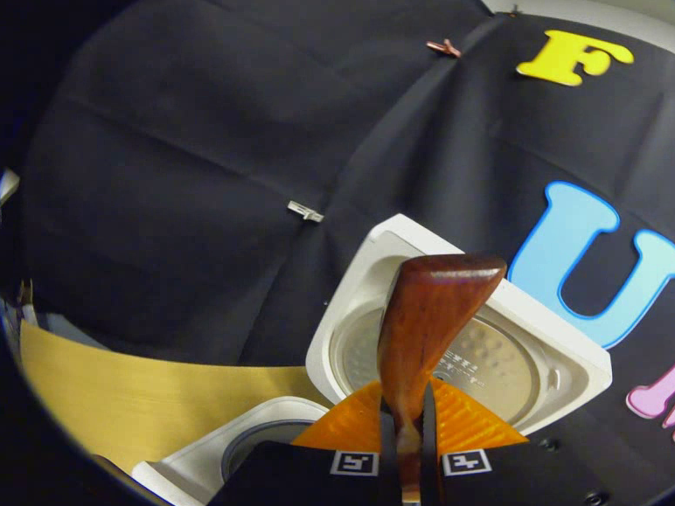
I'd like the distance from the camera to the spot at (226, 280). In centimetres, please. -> 91.8
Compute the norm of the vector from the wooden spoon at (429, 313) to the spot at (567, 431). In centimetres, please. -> 60.2
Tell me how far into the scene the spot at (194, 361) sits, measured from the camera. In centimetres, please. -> 88.4
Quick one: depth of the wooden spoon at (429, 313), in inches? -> 3.1
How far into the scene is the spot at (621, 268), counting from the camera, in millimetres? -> 308
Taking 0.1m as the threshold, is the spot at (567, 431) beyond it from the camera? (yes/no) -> Yes.
